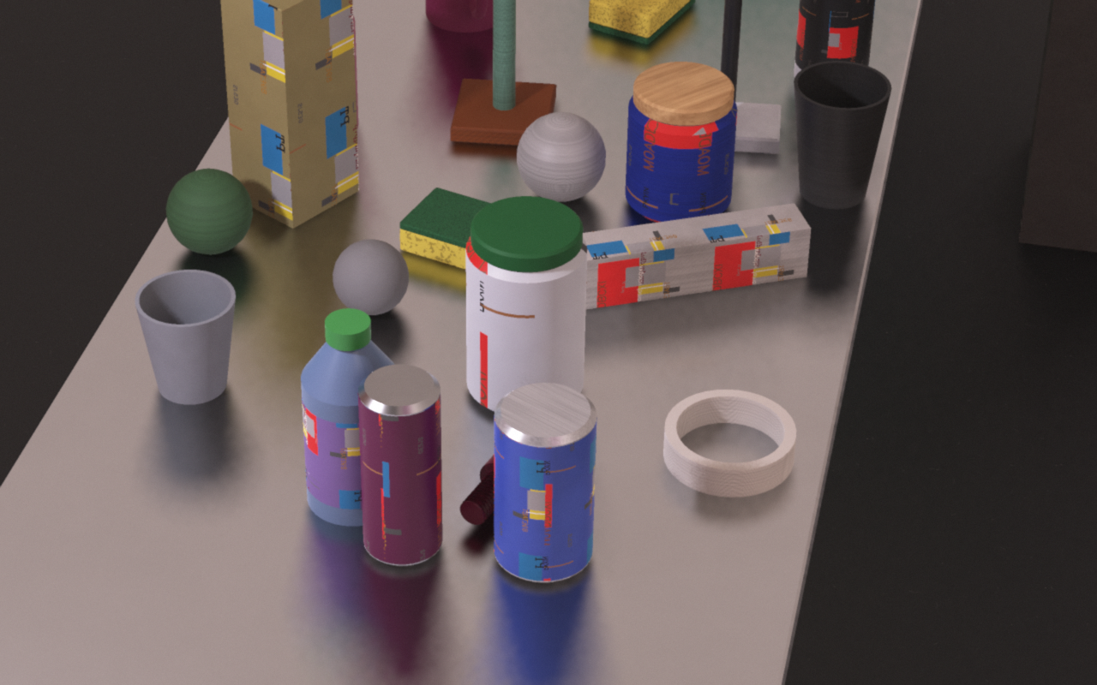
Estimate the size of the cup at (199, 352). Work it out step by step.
True size ~ 9.6 cm
Edge pixels: (177, 270), (212, 399)
Apparent size = sqrt((212 - 177)**2 + (399 - 270)**2) = 134 px
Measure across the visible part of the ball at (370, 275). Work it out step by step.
True size ~ 5.6 cm
Edge pixels: (335, 264), (406, 288)
Apparent size = sqrt((406 - 335)**2 + (288 - 264)**2) = 75 px
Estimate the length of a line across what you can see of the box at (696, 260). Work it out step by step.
True size ~ 5.8 cm
Edge pixels: (690, 217), (701, 292)
Apparent size = sqrt((701 - 690)**2 + (292 - 217)**2) = 76 px
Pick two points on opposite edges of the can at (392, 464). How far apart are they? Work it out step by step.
True size ~ 5.2 cm
Edge pixels: (361, 465), (440, 464)
Apparent size = sqrt((440 - 361)**2 + (465 - 464)**2) = 79 px
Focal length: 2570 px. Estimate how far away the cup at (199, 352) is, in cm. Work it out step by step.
Depth = focal length * true size / apparent size = 2570 * 9.6 / 134 = 184.1 cm
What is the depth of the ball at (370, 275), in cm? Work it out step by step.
Depth = focal length * true size / apparent size = 2570 * 5.6 / 75 = 191.9 cm
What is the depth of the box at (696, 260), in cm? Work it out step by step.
Depth = focal length * true size / apparent size = 2570 * 5.8 / 76 = 196.1 cm
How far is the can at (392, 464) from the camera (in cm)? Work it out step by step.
Depth = focal length * true size / apparent size = 2570 * 5.2 / 79 = 169.2 cm
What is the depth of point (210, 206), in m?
1.960
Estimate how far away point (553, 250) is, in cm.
176.2
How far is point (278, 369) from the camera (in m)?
1.884
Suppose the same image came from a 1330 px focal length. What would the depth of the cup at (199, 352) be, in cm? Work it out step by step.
Depth = focal length * true size / apparent size = 1330 * 9.6 / 134 = 95.3 cm
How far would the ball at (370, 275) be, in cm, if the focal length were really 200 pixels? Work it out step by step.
Depth = focal length * true size / apparent size = 200 * 5.6 / 75 = 14.9 cm
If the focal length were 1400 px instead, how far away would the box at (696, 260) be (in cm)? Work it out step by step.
Depth = focal length * true size / apparent size = 1400 * 5.8 / 76 = 106.8 cm
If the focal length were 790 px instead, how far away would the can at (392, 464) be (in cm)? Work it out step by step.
Depth = focal length * true size / apparent size = 790 * 5.2 / 79 = 52.0 cm
